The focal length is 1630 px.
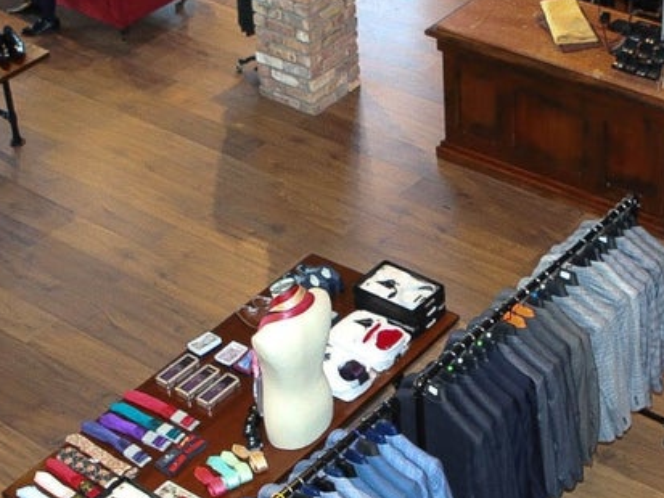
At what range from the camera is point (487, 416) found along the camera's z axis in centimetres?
576

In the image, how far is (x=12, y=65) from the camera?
8946 millimetres

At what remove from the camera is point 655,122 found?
8.01m

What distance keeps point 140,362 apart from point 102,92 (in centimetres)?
272

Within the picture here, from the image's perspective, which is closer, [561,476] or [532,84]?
[561,476]

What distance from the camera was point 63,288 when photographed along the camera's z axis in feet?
27.1

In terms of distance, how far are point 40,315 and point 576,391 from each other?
3.06 metres

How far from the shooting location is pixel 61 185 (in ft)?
29.8

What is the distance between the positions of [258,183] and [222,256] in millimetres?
716

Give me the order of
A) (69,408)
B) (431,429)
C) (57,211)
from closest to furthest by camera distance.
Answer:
(431,429), (69,408), (57,211)

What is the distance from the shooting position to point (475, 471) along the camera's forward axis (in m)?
5.82

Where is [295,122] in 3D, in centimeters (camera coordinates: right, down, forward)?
(-22, -74, 958)

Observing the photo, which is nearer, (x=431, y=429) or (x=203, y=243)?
(x=431, y=429)

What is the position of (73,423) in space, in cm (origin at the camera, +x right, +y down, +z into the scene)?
(-116, 79, 742)

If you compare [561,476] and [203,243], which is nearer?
[561,476]

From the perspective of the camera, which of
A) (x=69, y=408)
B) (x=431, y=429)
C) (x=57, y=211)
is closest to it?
(x=431, y=429)

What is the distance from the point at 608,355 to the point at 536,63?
7.80 ft

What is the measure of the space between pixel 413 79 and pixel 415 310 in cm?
379

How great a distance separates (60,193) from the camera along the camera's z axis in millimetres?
9027

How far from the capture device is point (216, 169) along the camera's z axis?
918cm

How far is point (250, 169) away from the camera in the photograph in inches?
360

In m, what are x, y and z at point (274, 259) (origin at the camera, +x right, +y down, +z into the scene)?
(-0.30, 0.05, 8.38)

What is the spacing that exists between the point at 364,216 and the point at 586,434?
260 cm
